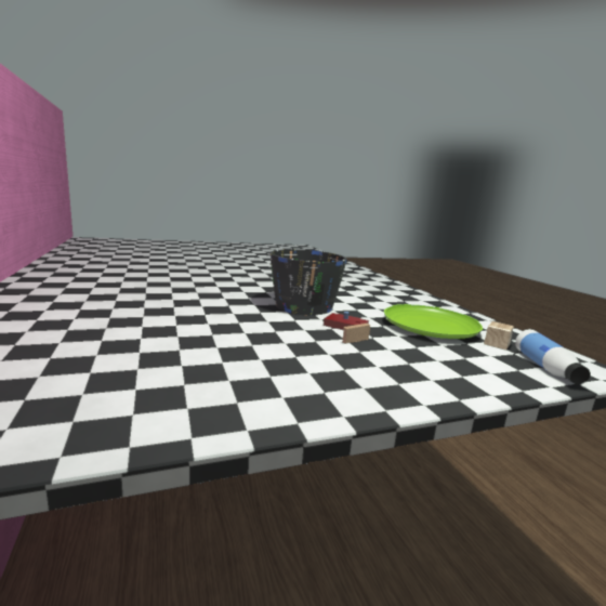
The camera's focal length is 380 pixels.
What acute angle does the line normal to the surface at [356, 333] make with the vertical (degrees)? 90°.
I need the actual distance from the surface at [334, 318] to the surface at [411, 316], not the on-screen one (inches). 8.3 inches.
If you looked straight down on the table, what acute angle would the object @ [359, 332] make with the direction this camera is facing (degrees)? 54°.
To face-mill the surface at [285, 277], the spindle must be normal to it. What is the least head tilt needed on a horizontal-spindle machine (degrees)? 9°.
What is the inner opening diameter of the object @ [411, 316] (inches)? 7.5 inches.
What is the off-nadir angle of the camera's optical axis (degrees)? 74°.
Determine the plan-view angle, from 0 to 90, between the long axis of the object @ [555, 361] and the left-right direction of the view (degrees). 89°.
